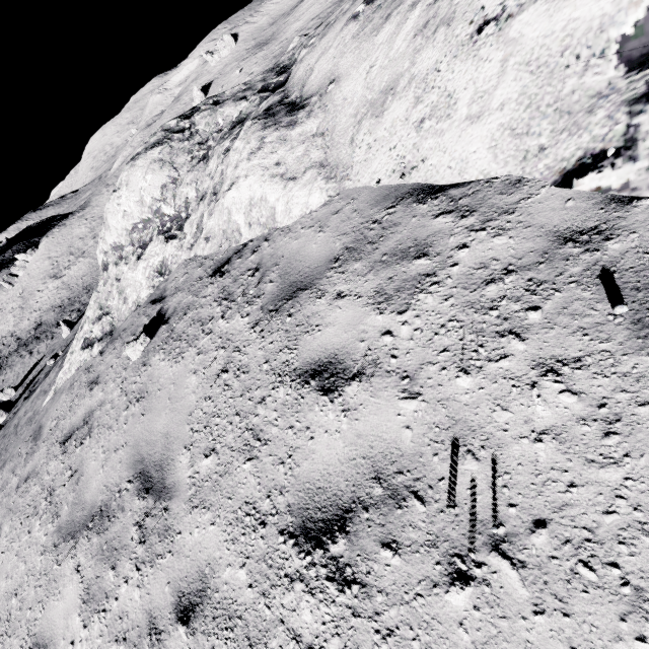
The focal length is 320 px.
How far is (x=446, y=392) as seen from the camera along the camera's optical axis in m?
2.01

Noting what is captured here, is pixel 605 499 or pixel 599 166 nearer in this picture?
pixel 605 499

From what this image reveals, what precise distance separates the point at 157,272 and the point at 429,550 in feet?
24.2

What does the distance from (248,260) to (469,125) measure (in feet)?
9.96

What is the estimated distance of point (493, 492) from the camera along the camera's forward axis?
1647 millimetres

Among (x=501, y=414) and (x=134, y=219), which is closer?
(x=501, y=414)

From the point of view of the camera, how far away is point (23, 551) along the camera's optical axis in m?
4.60

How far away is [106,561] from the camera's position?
333 cm

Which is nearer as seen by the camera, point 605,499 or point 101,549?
point 605,499

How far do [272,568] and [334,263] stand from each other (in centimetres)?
254

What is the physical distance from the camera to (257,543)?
2352 millimetres

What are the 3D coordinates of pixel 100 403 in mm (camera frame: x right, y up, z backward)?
(-3803, -1337, -5520)

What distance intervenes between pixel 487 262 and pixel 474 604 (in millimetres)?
1924

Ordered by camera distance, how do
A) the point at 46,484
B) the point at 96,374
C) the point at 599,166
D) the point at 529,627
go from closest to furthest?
1. the point at 529,627
2. the point at 599,166
3. the point at 46,484
4. the point at 96,374

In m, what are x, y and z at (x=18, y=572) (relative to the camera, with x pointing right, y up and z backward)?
(-4.14, -3.36, -4.39)

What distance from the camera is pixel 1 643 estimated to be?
152 inches

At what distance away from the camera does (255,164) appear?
16.5ft

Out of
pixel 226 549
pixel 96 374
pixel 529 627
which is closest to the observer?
pixel 529 627

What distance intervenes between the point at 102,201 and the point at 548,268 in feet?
264

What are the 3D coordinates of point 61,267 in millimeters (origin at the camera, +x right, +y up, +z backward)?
(-47085, 10252, -58062)

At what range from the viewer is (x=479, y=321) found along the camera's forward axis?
208 centimetres

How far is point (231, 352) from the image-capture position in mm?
3656

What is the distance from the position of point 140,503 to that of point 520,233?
4294mm
